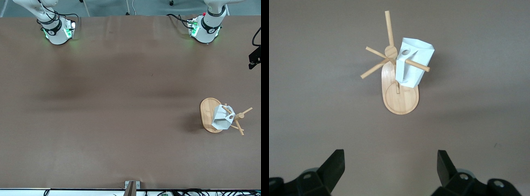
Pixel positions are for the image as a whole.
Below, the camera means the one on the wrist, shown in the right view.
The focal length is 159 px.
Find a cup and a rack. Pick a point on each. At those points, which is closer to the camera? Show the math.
Cup: pixel (411, 67), depth ≈ 36.6 cm
Rack: pixel (399, 102), depth ≈ 61.2 cm
Comparison: 36.6 < 61.2
Answer: cup
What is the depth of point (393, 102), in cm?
61.3
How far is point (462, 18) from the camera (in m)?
0.574
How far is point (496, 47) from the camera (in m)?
0.582
